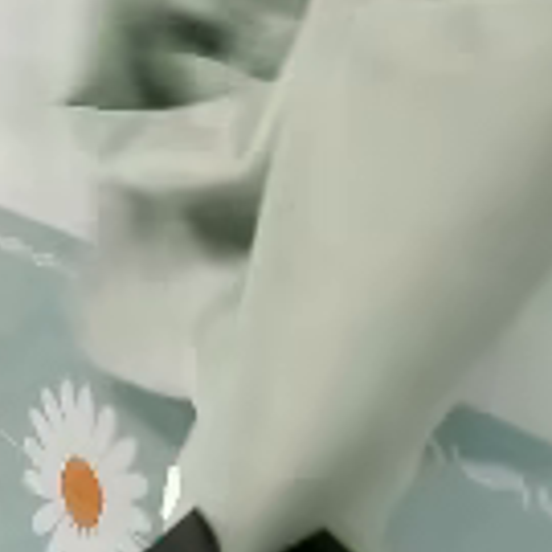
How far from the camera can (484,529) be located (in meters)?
0.324

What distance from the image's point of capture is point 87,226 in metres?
0.466

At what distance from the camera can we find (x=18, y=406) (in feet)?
1.783

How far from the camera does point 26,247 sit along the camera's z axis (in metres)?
0.514

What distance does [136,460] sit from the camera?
465 mm

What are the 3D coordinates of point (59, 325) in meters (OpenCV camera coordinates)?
(-0.117, 0.026, 0.500)

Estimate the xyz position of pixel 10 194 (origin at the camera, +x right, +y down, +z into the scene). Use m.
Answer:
(-0.147, -0.045, 0.518)

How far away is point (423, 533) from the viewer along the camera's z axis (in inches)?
13.46

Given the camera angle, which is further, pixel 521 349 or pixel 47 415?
pixel 47 415

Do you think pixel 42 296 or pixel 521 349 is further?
pixel 42 296

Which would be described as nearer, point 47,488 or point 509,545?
point 509,545

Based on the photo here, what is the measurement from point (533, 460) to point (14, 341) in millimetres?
329

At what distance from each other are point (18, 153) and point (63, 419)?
14.7 cm

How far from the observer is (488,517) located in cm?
32.2

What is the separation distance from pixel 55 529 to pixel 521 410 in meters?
0.320

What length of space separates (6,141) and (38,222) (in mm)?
52

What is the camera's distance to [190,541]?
160mm

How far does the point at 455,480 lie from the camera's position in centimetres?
33.0

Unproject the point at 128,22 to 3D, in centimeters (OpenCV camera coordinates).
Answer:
(-6.4, -11.0, 41.2)

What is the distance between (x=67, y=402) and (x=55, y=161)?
0.130m

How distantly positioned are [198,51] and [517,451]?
201mm
